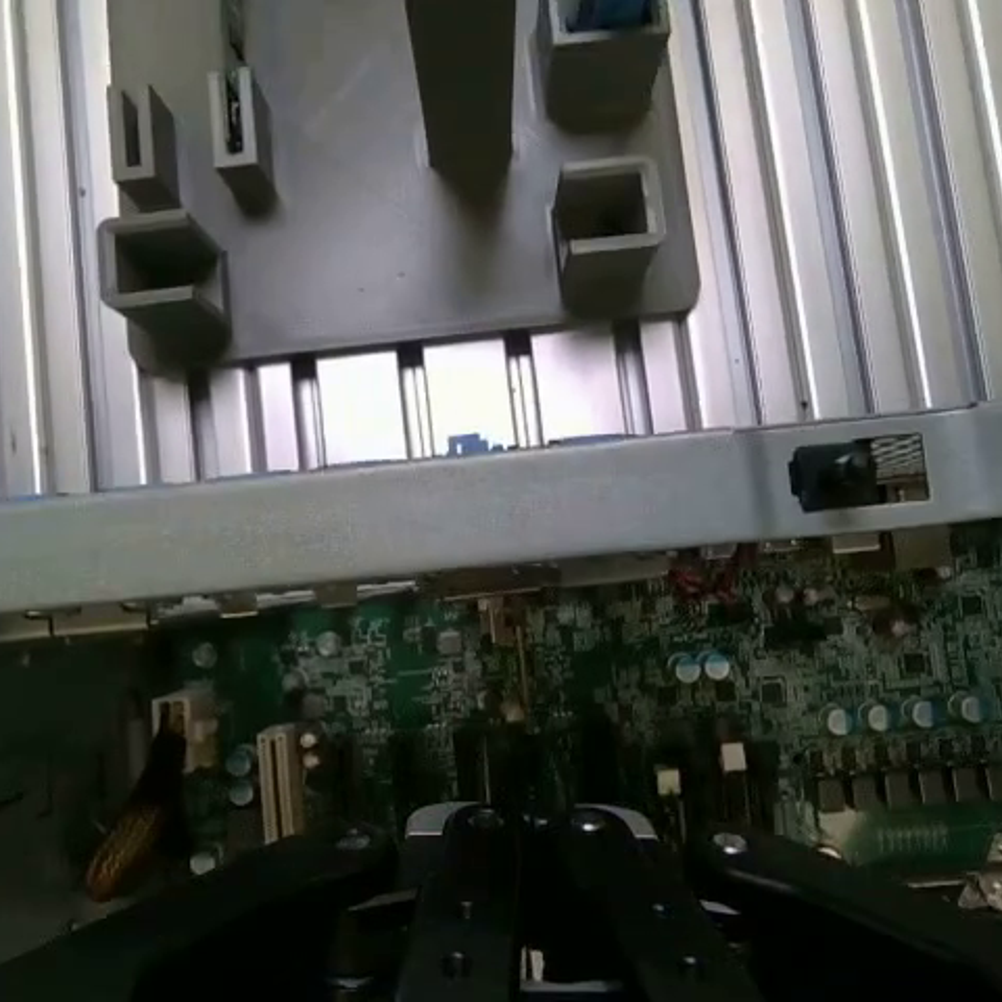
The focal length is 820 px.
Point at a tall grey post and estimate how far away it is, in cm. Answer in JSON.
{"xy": [460, 36], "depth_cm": 22.4}
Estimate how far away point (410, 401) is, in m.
0.299
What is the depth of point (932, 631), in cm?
26.1
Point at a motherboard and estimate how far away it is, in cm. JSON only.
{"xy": [881, 704], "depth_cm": 25.8}
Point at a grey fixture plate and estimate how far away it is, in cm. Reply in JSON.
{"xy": [366, 255], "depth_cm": 29.7}
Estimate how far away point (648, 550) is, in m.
0.119
